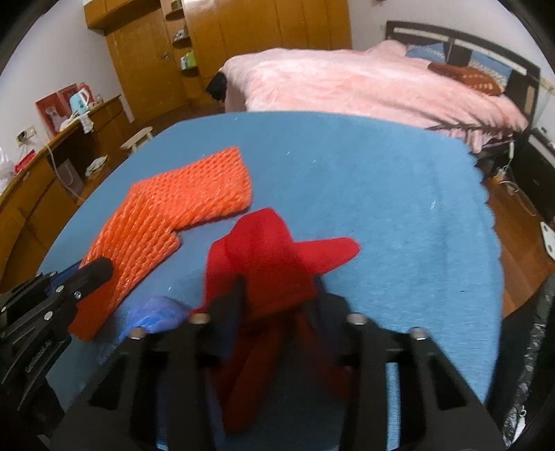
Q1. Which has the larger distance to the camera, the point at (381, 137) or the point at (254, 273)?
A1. the point at (381, 137)

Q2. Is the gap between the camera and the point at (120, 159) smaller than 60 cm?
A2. no

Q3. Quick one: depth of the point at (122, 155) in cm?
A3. 141.1 cm

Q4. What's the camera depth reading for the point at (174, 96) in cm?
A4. 257.6 cm

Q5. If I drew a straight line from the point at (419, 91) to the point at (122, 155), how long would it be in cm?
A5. 205.0 cm

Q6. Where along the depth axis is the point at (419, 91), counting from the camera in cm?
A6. 44.3 cm

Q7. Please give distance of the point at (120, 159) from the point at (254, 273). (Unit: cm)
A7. 193.0 cm

